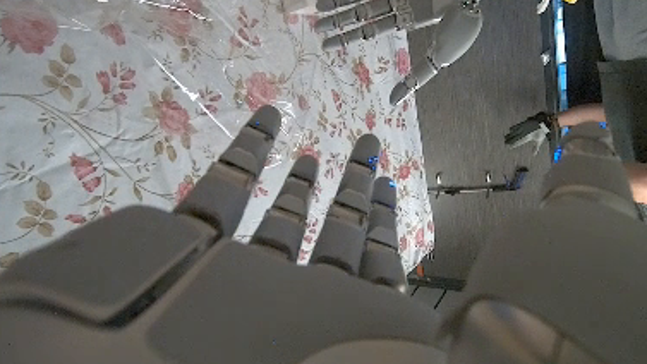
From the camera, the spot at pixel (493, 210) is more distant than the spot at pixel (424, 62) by 1.697 m.
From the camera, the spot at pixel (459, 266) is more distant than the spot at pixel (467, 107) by 0.329 m.
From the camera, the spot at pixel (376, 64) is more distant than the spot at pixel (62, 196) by 0.537 m.
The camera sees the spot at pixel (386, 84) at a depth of 1.167 m.
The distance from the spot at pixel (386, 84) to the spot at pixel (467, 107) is 1.023 m.
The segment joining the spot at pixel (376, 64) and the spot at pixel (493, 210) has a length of 1.355 m.
